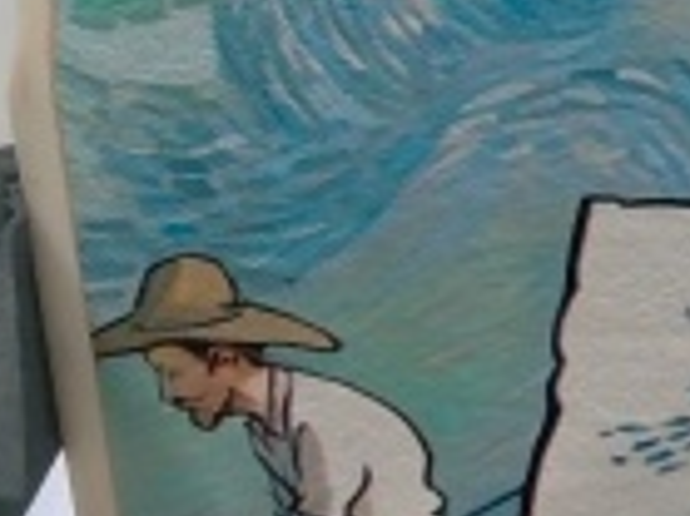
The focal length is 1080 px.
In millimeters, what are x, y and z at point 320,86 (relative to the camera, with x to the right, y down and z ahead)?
(-1, -12, 76)

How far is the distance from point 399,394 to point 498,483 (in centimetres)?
1.1

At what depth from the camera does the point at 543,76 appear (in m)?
0.07

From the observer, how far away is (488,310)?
0.08 metres

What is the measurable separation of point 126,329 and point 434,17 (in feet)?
0.11

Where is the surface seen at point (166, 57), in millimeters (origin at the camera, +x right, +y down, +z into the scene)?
(-12, -14, 77)

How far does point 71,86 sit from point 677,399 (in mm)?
49

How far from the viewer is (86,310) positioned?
0.08 metres

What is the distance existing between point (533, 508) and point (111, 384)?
0.03 metres

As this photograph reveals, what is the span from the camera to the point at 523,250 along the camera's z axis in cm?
7.6

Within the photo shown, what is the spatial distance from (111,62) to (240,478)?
32 mm

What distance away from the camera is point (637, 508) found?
8.1 centimetres

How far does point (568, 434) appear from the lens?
0.08 m

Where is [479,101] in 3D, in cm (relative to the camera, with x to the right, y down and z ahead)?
(0.9, -1.1, 7.4)

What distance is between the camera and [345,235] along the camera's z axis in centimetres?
7.8

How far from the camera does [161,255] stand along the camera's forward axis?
0.08 metres

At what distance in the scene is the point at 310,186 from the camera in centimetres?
7.7
